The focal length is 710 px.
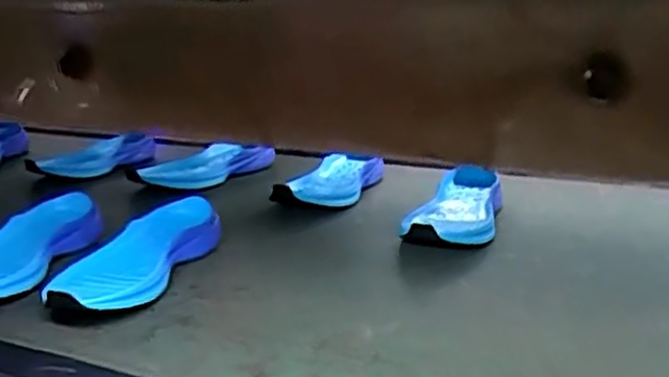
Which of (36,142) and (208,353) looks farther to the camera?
(36,142)

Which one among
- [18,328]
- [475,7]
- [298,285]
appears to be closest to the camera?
[475,7]

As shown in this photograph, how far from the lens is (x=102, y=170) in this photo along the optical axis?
1.201 metres

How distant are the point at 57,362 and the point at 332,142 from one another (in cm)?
40.4

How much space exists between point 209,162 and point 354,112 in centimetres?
86.8

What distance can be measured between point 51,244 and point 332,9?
2.060ft

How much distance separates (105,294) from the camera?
653 mm

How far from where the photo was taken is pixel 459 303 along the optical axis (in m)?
0.675

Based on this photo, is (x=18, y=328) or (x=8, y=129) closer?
(x=18, y=328)

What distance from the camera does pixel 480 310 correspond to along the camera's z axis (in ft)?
2.136

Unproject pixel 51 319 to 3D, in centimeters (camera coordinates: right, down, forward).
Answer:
(-25.8, 11.9, 64.6)

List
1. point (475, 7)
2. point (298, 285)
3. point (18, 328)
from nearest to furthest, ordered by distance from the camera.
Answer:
point (475, 7) < point (18, 328) < point (298, 285)

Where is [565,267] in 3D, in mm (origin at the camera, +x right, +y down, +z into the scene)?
(244, 83, 747)

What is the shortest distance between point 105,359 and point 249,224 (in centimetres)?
35.6

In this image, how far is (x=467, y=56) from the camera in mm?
243

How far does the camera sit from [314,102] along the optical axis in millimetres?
265

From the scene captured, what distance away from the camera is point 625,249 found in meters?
0.804

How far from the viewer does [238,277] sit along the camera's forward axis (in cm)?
74.3

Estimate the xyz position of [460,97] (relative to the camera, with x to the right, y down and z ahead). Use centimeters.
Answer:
(4.3, -3.2, 24.5)

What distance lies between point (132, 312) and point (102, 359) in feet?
0.242

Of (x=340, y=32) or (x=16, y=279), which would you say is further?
(x=16, y=279)

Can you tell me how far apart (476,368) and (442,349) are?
0.041m

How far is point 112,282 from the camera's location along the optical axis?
68.8 centimetres
